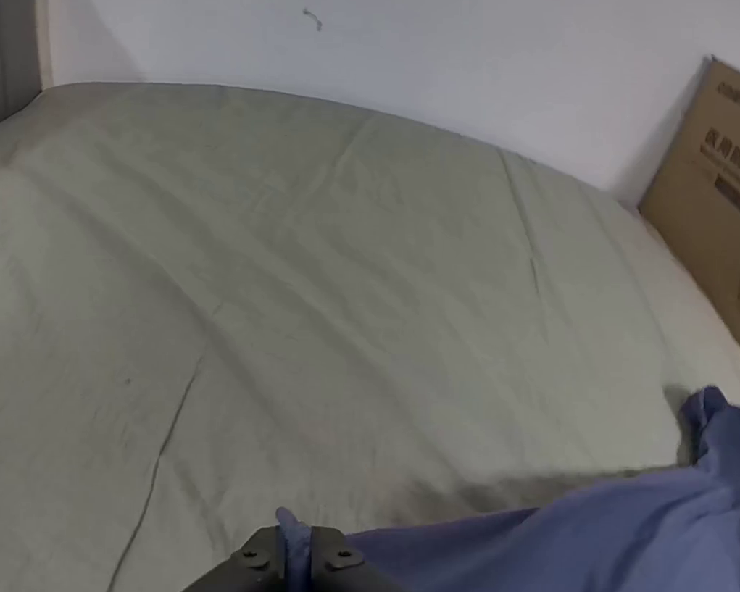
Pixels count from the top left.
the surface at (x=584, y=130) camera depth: 34.9 inches
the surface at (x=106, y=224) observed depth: 12.7 inches
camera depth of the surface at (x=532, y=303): 16.2 inches
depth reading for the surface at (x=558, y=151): 36.4 inches
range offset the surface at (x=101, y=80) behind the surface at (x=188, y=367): 18.8 inches
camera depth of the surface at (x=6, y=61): 19.4 inches
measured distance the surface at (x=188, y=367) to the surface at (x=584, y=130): 40.2 inches
